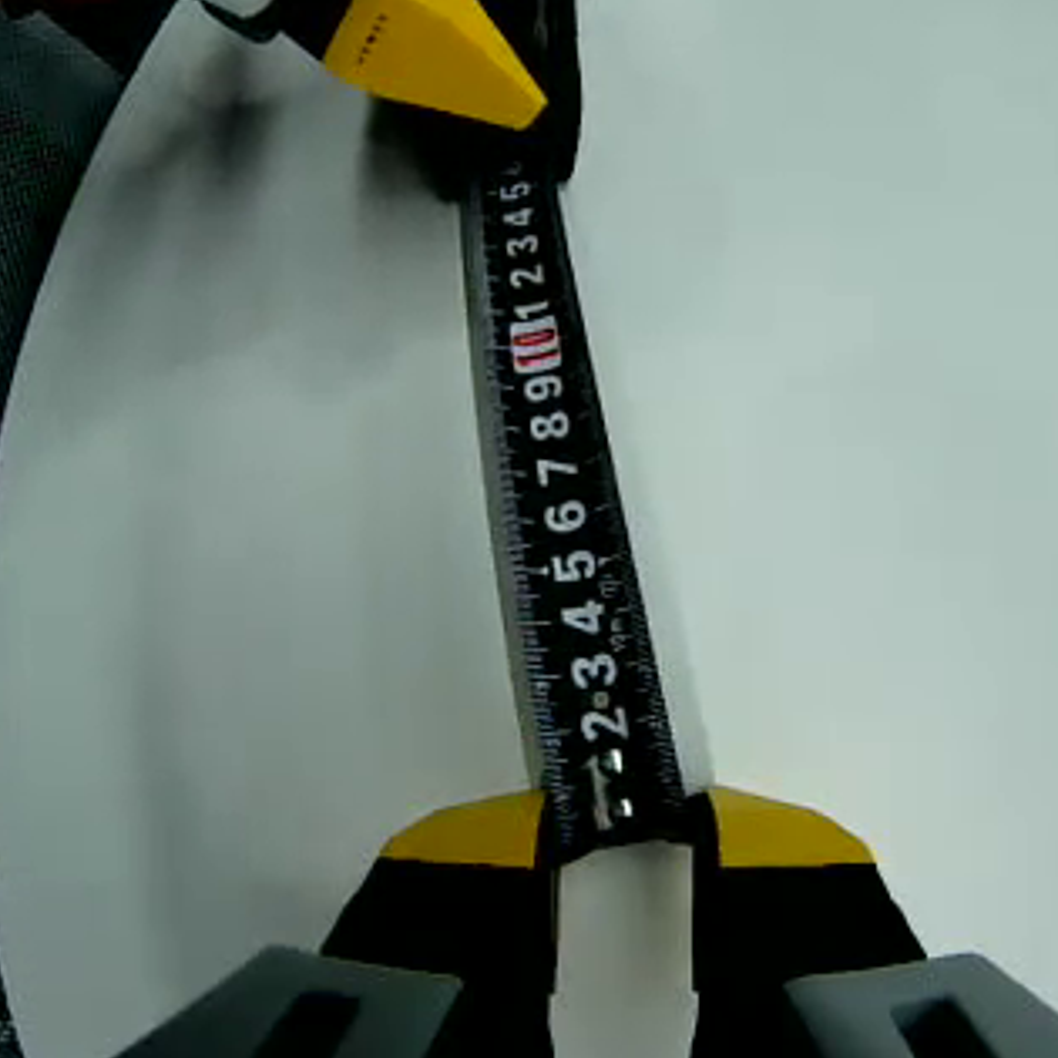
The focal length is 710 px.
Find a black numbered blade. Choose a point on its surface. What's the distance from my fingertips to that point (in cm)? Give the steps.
Where the fingertips would meet: pixel (651, 764), depth ~ 12.5 cm
Black numbered blade: pixel (572, 602), depth ~ 11.8 cm
Forward = object depth - fingertip depth = 11.8 - 12.5 = -0.7 cm
Right of the fingertips ~ -1.4 cm
Down from the fingertips ~ -3.4 cm
Distance = sqrt(forward**2 + right**2 + down**2) = sqrt((-0.7)**2 + (-1.4)**2 + (-3.4)**2) = 3.7 cm
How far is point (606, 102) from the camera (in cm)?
20.6
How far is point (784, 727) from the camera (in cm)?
13.1
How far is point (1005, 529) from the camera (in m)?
0.146
